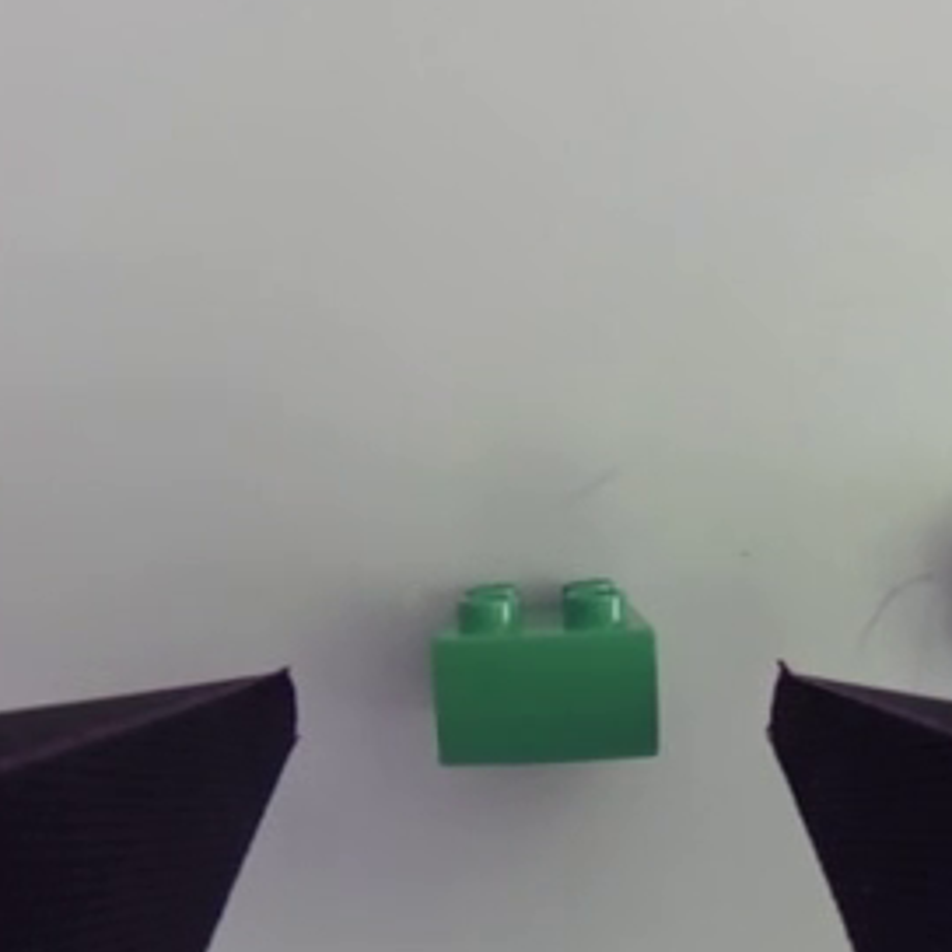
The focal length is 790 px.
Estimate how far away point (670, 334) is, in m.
0.140
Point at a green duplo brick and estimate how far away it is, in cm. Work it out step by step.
Position in the image: (544, 677)
Edges: (431, 677), (654, 668)
Apparent size = sqrt((654 - 431)^2 + (677 - 668)^2) = 223 px
Physical size: about 3.1 cm
Distance from the camera = focal length * physical size / apparent size = 790 * 3.1 / 223 = 11.0 cm
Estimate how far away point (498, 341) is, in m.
0.140
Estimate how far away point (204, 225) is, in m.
0.141
